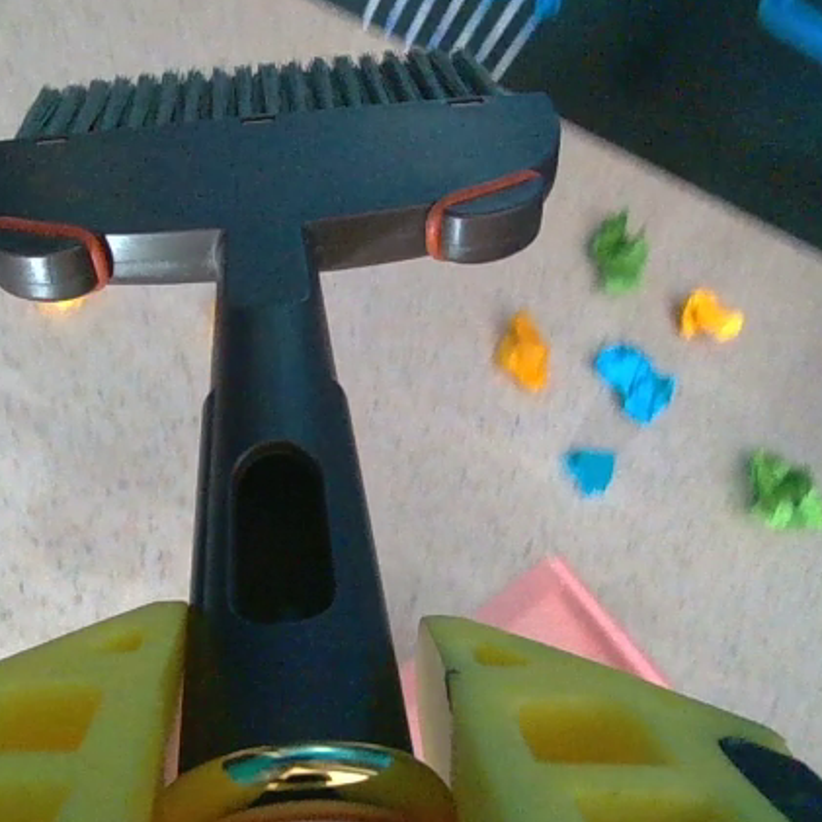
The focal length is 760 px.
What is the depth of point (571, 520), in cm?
48.4
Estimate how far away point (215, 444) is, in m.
0.105
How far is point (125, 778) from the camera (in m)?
0.058
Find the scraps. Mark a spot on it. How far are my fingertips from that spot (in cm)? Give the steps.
Where the fingertips would meet: at (311, 654), depth ~ 9.3 cm
Scraps: at (633, 379), depth ~ 51.5 cm
Forward = object depth - fingertip depth = 51.5 - 9.3 = 42.2 cm
Right of the fingertips ~ 22.5 cm
Down from the fingertips ~ -3.1 cm
Total distance = sqrt(forward**2 + right**2 + down**2) = sqrt(42.2**2 + 22.5**2 + (-3.1)**2) = 47.9 cm
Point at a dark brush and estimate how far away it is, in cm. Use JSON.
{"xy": [262, 163], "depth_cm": 15.2}
